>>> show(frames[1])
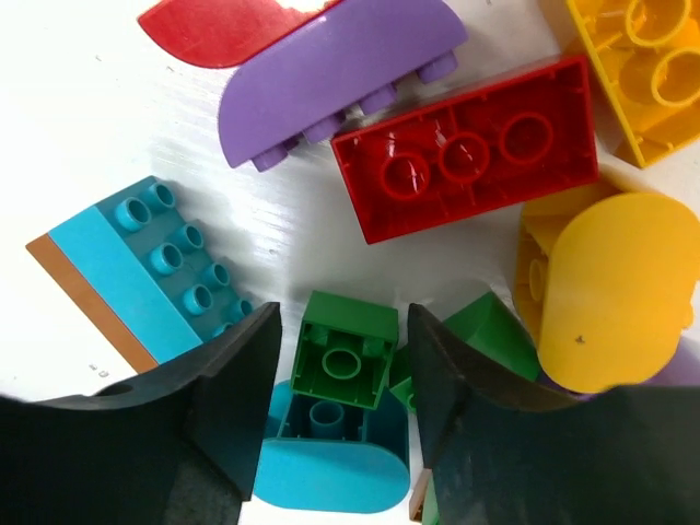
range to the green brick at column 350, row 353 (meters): 0.150
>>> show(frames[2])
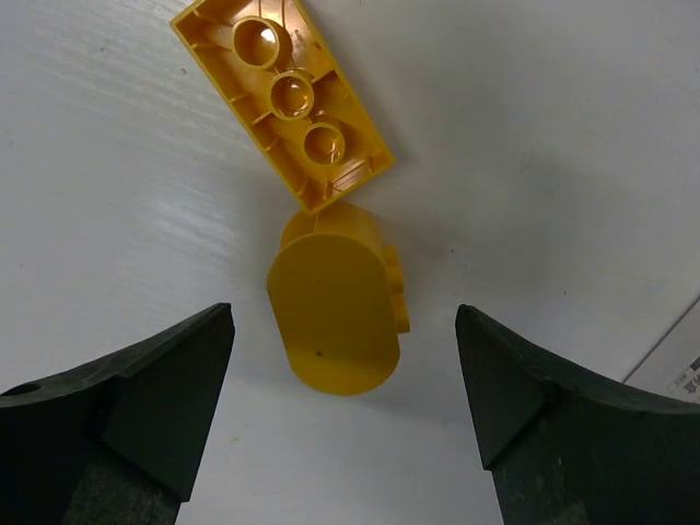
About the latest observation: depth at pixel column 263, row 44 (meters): 0.115
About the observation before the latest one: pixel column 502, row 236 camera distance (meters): 0.142
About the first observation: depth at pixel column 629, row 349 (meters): 0.122
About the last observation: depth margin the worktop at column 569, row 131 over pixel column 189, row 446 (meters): 0.031
